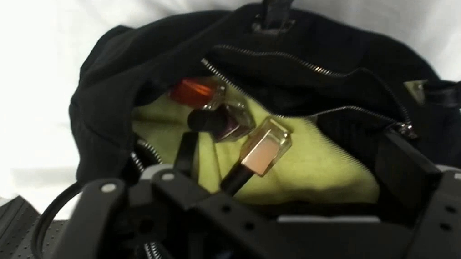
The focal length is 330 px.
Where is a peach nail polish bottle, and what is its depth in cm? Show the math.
Position in the image: (264, 152)
Edge pixels: (241, 148), (267, 171)
Size in pixels = √((267 − 241)² + (171 − 148)²) = 35 px
Actual size ≈ 3.1 cm
Distance from the camera = focal length × actual size / size in pixels = 330 × 3.1 / 35 = 29.2 cm
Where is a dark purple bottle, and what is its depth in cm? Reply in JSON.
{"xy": [235, 120], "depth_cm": 27.3}
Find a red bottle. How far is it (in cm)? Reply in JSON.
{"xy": [193, 91], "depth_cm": 28.1}
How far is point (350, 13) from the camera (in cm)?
28.7
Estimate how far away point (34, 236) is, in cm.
26.6
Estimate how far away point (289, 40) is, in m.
0.219
